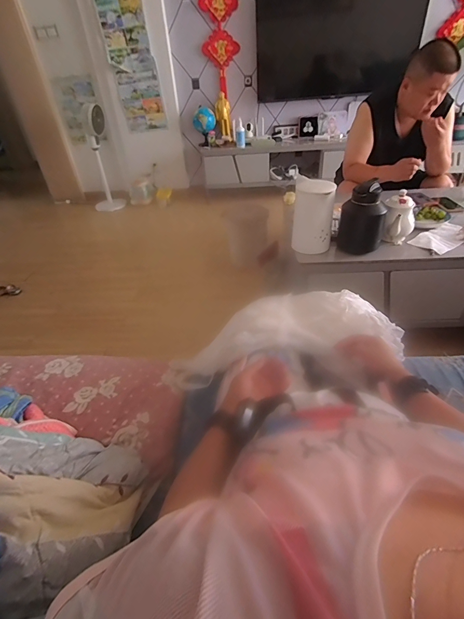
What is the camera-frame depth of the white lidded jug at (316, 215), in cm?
117.1
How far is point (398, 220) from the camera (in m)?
1.103
